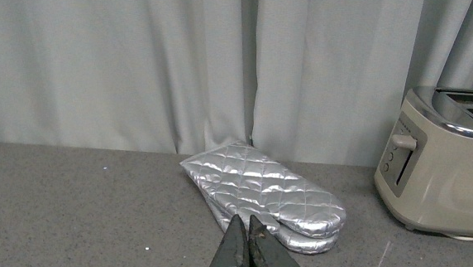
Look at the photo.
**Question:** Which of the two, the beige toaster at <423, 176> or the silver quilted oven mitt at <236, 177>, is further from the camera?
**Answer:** the silver quilted oven mitt

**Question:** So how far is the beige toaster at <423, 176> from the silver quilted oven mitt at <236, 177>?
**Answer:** 279 mm

